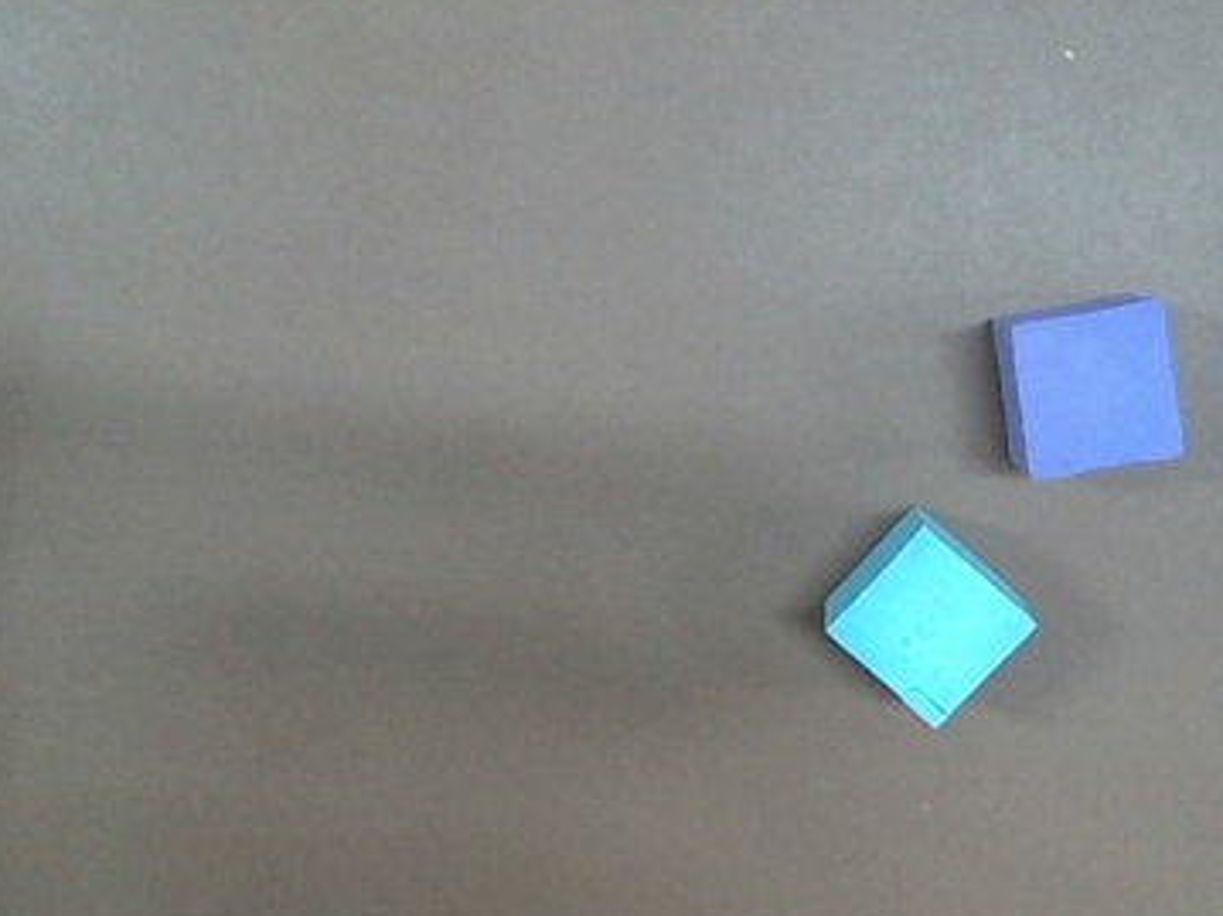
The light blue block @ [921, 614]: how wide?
0.068 meters
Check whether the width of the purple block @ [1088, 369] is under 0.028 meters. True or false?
False
